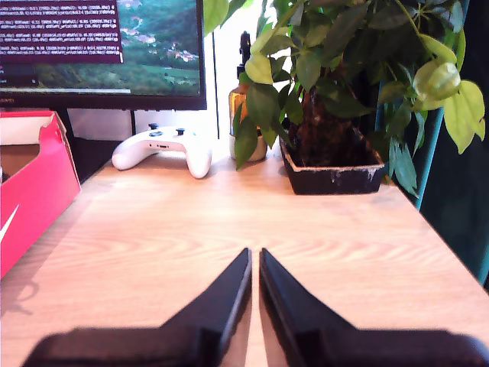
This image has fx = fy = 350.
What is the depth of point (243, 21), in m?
0.558
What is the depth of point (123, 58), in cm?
44.4
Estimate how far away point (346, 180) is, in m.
0.467
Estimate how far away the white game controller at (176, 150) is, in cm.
57.0
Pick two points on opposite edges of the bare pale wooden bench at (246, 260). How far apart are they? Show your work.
True size ≈ 44.8 cm
Edges: (20, 262), (458, 259)
Size in pixels = √((458 − 20)² + (262 − 259)²) = 438 px
